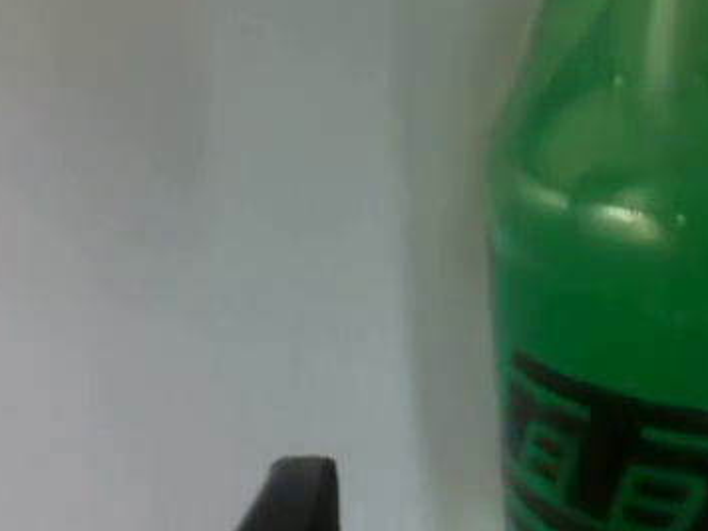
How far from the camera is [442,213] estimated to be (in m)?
0.166

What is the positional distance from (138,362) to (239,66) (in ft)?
0.143

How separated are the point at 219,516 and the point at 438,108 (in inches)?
2.62

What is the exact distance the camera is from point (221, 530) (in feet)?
0.587

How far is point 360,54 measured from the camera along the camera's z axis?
159 mm

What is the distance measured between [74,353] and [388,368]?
4.3 centimetres

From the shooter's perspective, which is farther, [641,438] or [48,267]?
[48,267]

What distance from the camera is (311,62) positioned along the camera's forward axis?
159mm

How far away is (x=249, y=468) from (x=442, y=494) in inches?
1.11

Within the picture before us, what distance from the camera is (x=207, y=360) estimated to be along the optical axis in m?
0.171

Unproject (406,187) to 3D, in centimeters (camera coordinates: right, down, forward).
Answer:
(0.7, -1.1, 16.5)

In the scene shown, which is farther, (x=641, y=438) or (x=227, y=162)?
(x=227, y=162)

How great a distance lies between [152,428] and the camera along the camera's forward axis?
17.3 cm

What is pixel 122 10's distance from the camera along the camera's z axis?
0.511 feet

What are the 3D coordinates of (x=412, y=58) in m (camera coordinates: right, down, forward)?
(0.008, -0.027, 0.160)

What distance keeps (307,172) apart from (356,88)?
0.013 m

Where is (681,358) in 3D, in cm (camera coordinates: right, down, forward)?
(3.1, 0.9, 11.7)

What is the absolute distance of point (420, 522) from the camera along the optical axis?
0.180 metres

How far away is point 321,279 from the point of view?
0.552 ft

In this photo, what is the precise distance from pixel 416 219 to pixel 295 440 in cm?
3.6

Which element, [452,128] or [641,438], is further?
[452,128]
